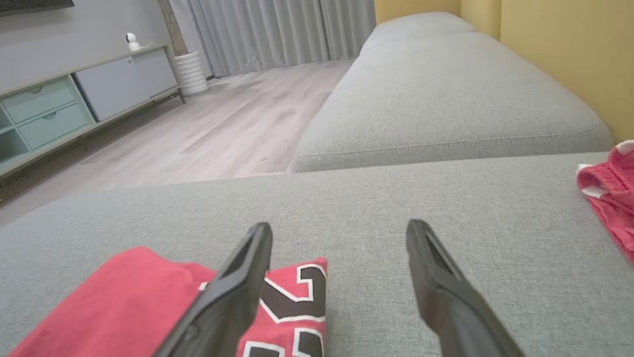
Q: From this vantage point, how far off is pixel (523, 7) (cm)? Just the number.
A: 101.8
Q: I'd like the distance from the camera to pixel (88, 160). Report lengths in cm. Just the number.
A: 211.0
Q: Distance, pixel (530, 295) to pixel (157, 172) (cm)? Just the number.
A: 173.4
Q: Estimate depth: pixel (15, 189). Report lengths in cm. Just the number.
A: 193.3
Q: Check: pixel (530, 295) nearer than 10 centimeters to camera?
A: no
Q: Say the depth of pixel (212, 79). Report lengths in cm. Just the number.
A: 406.6
